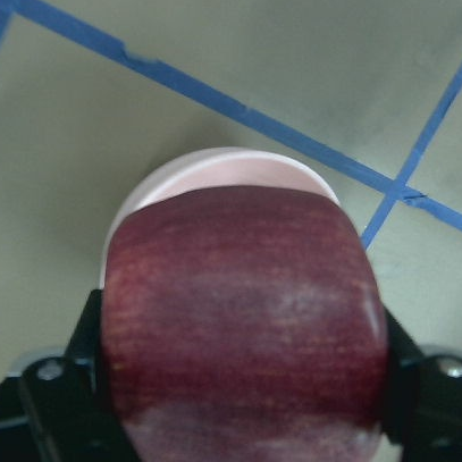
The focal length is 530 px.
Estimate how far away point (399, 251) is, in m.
0.34
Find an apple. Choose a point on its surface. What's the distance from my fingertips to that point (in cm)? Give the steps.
Where the fingertips would meet: at (231, 316), depth ≈ 15.9 cm
Apple: at (245, 342), depth ≈ 12.0 cm
Forward = object depth - fingertip depth = 12.0 - 15.9 = -3.9 cm
Right of the fingertips ≈ 0.0 cm
Down from the fingertips ≈ -0.4 cm
Straight-line distance = √(forward² + right² + down²) = √((-3.9)² + 0.0² + (-0.4)²) = 3.9 cm
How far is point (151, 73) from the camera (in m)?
0.25
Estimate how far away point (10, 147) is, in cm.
24.5
